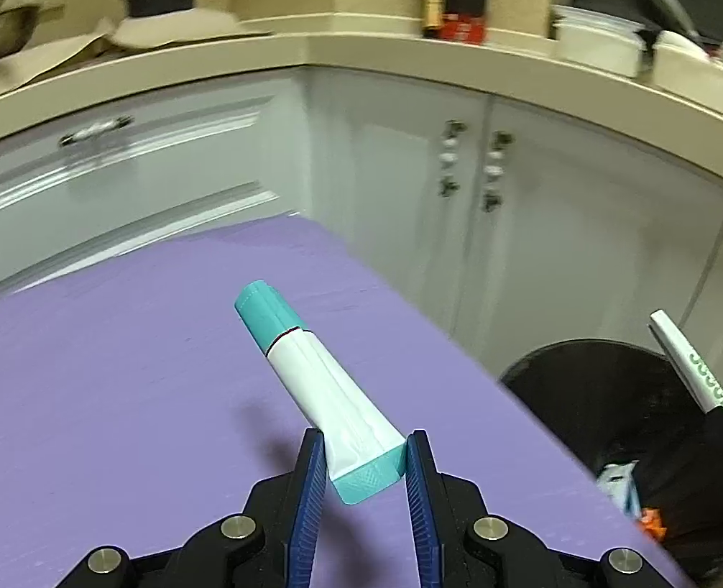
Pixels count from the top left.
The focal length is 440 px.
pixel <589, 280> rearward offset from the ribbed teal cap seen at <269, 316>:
0.392m.
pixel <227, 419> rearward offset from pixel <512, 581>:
0.168m.
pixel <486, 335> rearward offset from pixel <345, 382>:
0.596m.
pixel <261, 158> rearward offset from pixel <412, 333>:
0.536m.
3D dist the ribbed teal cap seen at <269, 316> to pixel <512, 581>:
0.117m.
